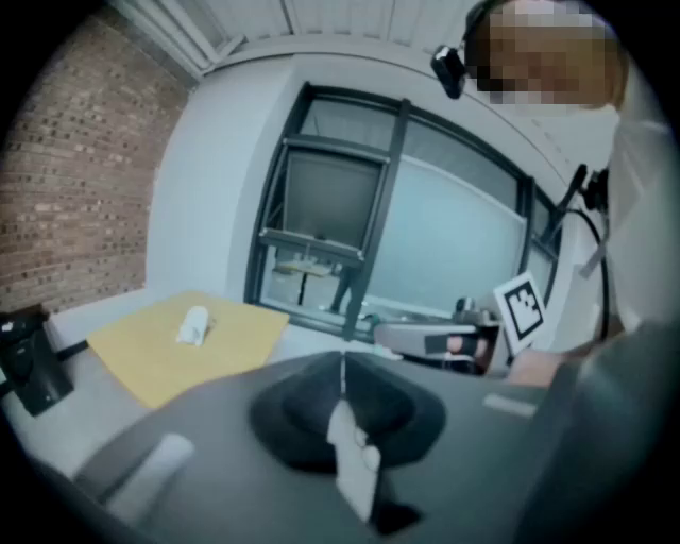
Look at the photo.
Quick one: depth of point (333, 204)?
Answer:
Somewhere near 1396 millimeters.
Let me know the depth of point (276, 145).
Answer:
Point (276, 145) sits about 1055 millimeters away.
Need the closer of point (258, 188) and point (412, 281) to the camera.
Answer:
The closer one is point (258, 188).
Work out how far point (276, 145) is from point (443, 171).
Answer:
About 1556 millimeters apart.
